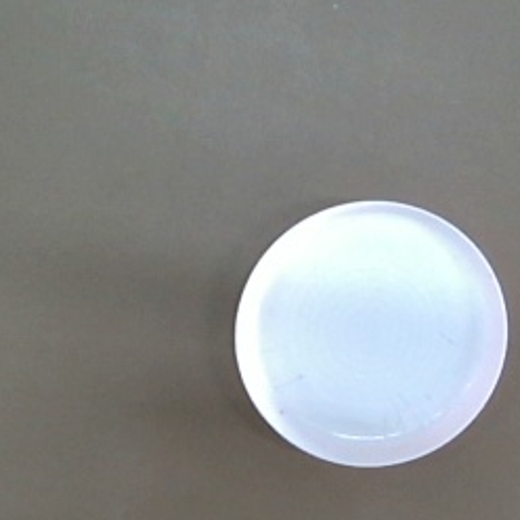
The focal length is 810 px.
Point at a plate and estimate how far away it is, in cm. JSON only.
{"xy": [372, 326], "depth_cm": 56.9}
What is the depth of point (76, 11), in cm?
52.9
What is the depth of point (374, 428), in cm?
58.1
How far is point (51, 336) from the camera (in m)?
0.57
